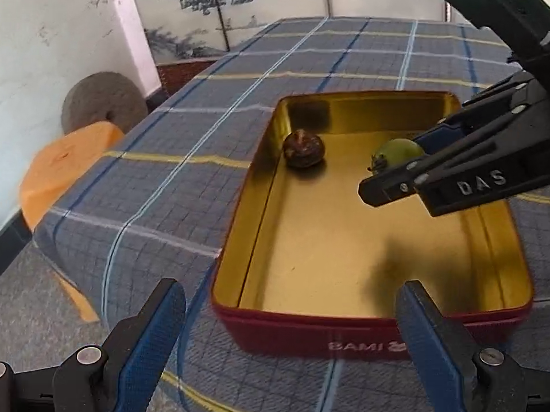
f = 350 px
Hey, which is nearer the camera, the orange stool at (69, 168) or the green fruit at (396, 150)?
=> That would be the green fruit.
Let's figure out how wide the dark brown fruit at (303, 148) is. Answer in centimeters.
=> Approximately 3.9 cm.
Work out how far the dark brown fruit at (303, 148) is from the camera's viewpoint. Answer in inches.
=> The dark brown fruit at (303, 148) sits about 12.4 in away.
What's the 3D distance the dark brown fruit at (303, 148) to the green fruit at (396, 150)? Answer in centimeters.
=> Roughly 12.3 cm.
